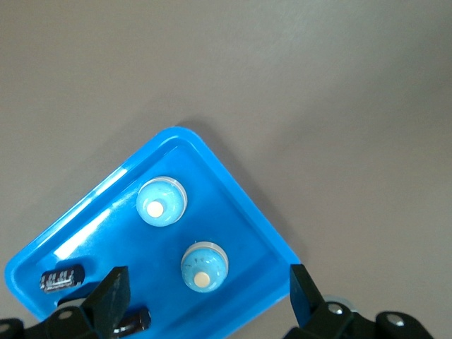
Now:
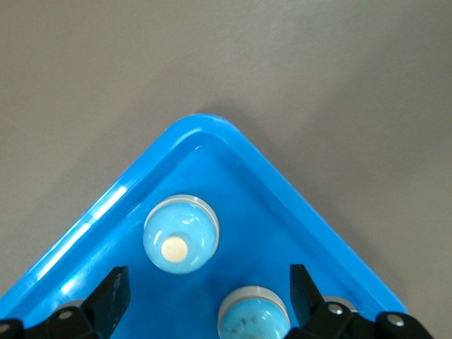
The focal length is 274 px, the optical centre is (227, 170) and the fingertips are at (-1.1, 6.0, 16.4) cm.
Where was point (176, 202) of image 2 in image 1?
[160, 181]
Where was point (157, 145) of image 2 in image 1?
[150, 144]
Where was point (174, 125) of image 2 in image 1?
[161, 132]
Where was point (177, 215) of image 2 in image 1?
[160, 188]
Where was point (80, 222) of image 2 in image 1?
[93, 191]
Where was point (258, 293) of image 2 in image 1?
[210, 246]
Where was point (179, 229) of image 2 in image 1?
[159, 197]
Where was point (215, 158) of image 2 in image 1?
[188, 155]
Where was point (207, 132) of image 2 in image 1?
[182, 138]
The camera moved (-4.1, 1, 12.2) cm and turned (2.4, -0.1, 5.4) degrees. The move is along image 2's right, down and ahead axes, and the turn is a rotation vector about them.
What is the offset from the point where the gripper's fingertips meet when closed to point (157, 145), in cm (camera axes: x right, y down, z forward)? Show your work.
Match in image 1: (150, 144)
Lens distortion: small
Corrected for the turn = (150, 144) rotated by (-2.4, 0.1, -5.4) degrees = (149, 163)
Parallax in y = 163 - 145 = 18 px
Pixels from centre = 163 - 170 = -7 px
Depth = (focal length × move down - pixels from centre × move ahead) / parallax = (274 × 1 - (-7) × 12.2) / 18 = (274 - (-85.4)) / 18 = 359.4 / 18 = 20.0 cm
Right of the camera = (x - centre x) × depth / focal length = (157 - 227) × 20.0 / 274 = -5.1 cm
Down from the camera = (y - centre y) × depth / focal length = (145 - 170) × 20.0 / 274 = -1.8 cm
From the fingertips = (right, down, depth) - fingertips = (-5.1, -1.8, 20.0) - (-1.1, 6.0, 16.4) = (-4.0, -7.8, 3.6) cm
Would closing now pinch that exact spot? no
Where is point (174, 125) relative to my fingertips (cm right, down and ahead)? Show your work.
Match in image 1: (161, 132)
Lens distortion: small
Corrected for the turn = (161, 132) rotated by (-2.4, 0.1, -5.4) degrees = (159, 150)
Parallax in y = 150 - 125 = 25 px
Pixels from centre = 150 - 170 = -20 px
Depth = (focal length × move down - pixels from centre × move ahead) / parallax = (274 × 1 - (-20) × 12.2) / 25 = (274 - (-244)) / 25 = 518 / 25 = 20.7 cm
Right of the camera = (x - centre x) × depth / focal length = (174 - 227) × 20.7 / 274 = -4.0 cm
Down from the camera = (y - centre y) × depth / focal length = (125 - 170) × 20.7 / 274 = -3.4 cm
From the fingertips = (right, down, depth) - fingertips = (-4.0, -3.4, 20.7) - (-1.1, 6.0, 16.4) = (-2.9, -9.4, 4.3) cm
Would closing now pinch that exact spot? no
